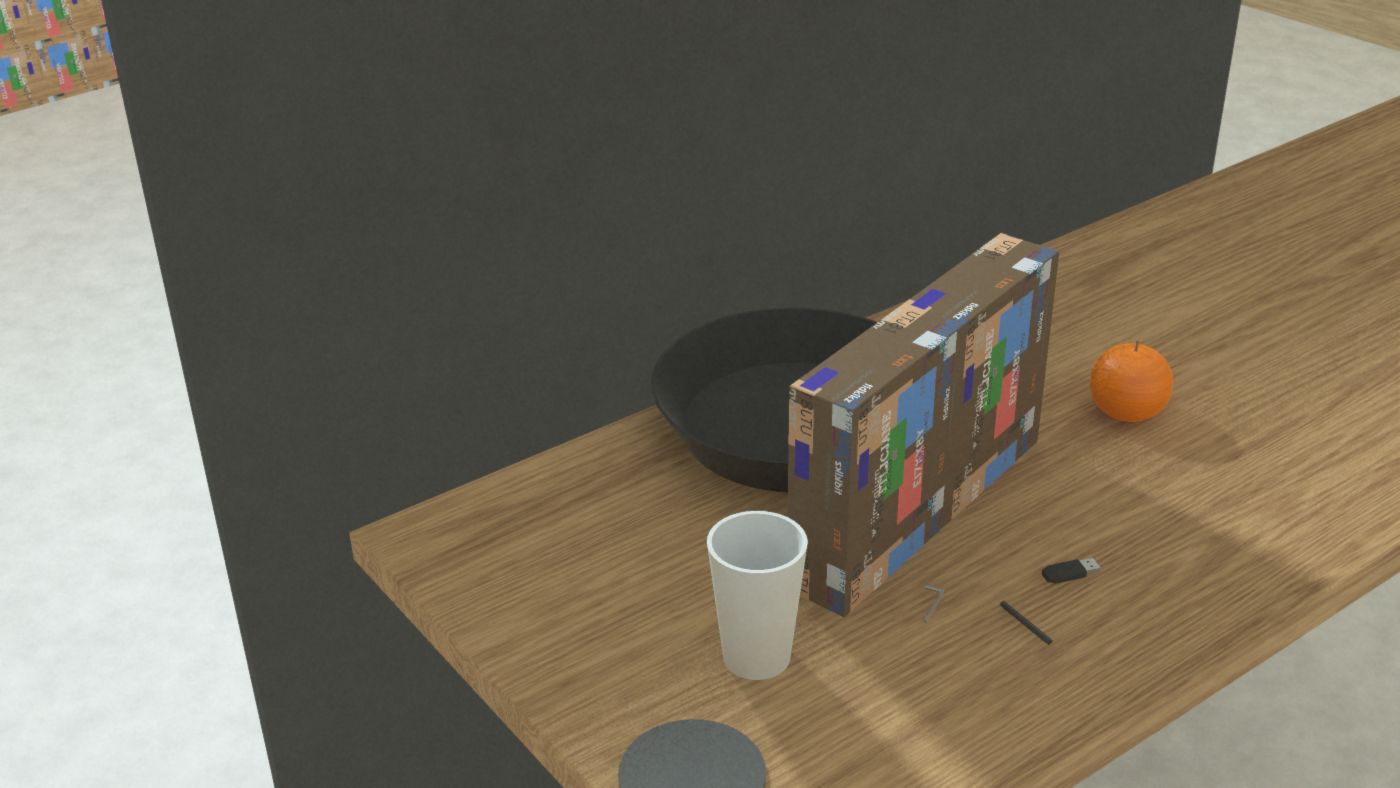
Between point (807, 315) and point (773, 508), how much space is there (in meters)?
0.236

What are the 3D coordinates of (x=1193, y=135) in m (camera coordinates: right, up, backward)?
(0.673, 0.352, -2.245)

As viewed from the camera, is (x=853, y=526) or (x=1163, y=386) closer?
(x=853, y=526)

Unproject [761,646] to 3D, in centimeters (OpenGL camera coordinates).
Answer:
(4.1, -16.9, -110.5)

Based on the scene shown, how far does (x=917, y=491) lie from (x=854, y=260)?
2.516ft

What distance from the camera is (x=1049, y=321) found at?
1.292 meters

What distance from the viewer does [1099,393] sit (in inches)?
53.66

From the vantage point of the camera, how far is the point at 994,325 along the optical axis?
1.213 m

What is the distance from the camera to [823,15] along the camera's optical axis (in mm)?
1737

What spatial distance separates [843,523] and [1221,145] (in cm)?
322.1

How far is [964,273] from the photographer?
1234 millimetres

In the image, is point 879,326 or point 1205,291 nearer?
point 879,326

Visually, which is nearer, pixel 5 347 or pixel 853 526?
pixel 853 526

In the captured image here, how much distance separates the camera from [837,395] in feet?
3.597

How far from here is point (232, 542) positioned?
5.153ft

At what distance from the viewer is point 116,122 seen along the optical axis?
4.273 metres

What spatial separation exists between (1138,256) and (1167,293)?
0.075 m
